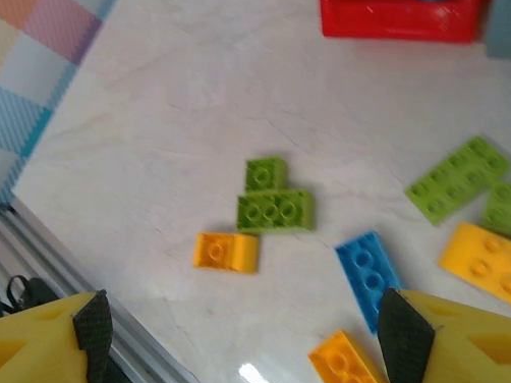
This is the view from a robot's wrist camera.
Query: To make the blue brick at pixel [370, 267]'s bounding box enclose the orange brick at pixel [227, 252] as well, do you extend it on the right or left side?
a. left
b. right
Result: a
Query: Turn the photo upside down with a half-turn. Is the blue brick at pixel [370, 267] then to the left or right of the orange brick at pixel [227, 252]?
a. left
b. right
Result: a
